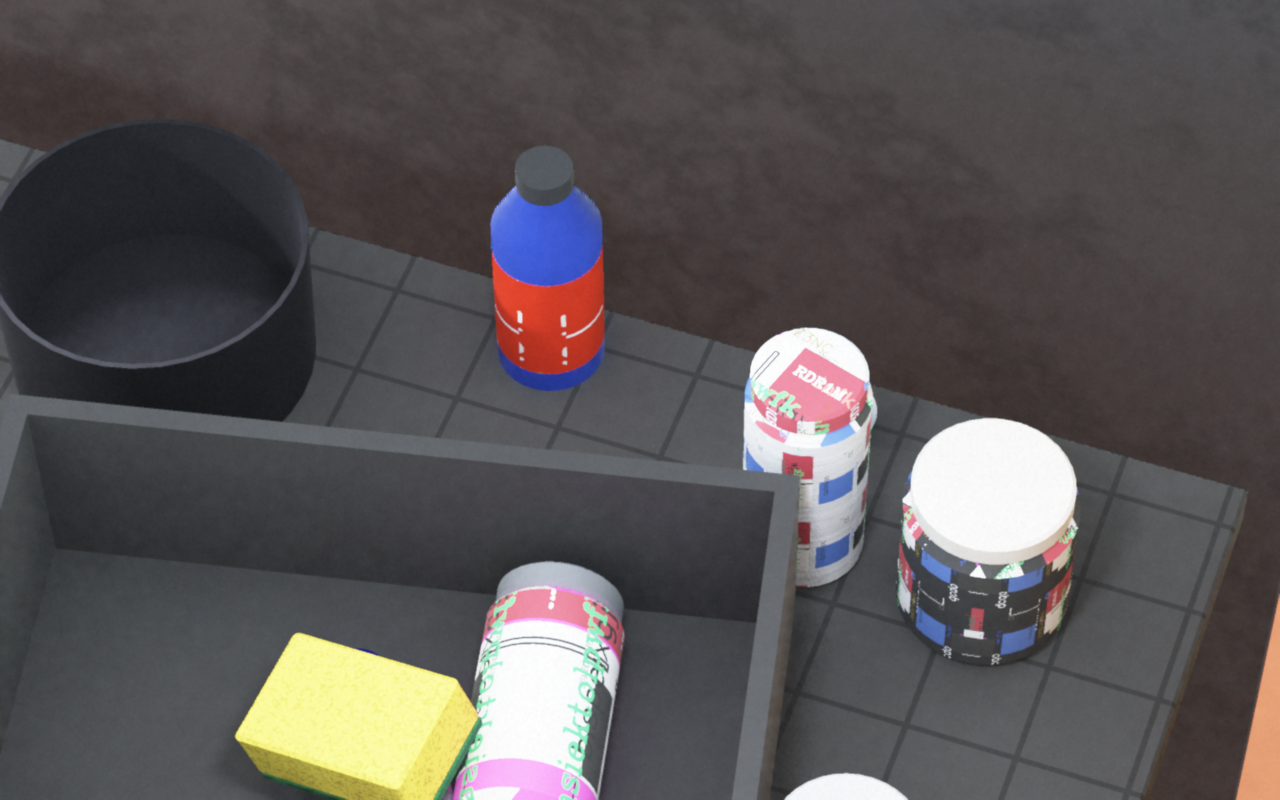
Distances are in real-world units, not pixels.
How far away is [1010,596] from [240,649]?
39.7 centimetres

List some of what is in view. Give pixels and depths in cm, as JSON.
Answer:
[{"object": "pot", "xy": [158, 273], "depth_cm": 222.9}]

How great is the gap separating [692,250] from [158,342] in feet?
1.293

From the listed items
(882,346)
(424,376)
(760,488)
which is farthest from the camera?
(882,346)

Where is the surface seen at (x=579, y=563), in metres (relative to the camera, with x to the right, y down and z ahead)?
(-0.031, 0.084, 2.065)

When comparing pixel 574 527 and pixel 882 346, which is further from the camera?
pixel 882 346

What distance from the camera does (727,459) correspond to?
2.154m

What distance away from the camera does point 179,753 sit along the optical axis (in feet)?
6.698

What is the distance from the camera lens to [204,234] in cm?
224.3

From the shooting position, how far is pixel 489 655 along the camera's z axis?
200.8cm

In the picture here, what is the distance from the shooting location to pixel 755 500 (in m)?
2.001

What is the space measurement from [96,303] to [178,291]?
0.148 ft

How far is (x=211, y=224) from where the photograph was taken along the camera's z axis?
2234mm

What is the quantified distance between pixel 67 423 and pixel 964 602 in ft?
1.506

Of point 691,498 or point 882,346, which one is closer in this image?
point 691,498

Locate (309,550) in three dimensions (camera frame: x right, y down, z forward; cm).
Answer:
(-17.1, 7.8, 208.9)

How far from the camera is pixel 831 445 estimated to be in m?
2.002

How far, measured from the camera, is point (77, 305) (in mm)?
2216
